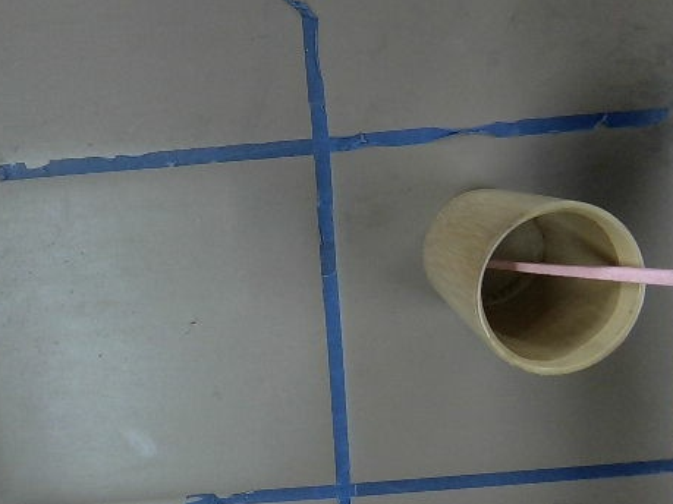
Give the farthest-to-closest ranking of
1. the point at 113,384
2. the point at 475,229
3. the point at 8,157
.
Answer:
the point at 113,384, the point at 8,157, the point at 475,229

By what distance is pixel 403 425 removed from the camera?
0.468 metres

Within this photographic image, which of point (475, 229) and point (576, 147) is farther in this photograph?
point (576, 147)

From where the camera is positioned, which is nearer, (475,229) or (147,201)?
(475,229)

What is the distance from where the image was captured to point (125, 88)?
1.379 feet

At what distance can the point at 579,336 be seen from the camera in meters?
0.350

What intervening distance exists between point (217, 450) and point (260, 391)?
2.06 inches

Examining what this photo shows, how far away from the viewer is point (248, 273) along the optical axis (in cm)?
44.4

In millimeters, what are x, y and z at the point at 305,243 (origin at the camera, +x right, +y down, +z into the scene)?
(-20, -5, 444)

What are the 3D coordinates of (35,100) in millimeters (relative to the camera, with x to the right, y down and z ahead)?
(-189, -95, 418)

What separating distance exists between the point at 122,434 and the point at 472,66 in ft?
1.102

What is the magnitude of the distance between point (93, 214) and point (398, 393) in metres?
0.236

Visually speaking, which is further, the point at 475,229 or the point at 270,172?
the point at 270,172

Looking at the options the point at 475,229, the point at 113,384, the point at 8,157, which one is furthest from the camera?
the point at 113,384

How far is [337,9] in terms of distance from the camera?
422mm

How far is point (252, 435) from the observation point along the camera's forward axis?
0.462m

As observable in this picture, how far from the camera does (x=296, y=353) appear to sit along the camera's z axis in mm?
455

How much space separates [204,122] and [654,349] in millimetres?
336

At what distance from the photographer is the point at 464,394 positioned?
1.533 feet

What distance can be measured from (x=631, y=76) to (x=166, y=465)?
39.8cm

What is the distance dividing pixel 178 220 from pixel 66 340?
112 millimetres

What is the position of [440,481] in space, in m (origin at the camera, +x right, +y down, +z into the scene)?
(0.073, 0.162, 0.477)

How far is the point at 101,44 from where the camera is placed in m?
0.416
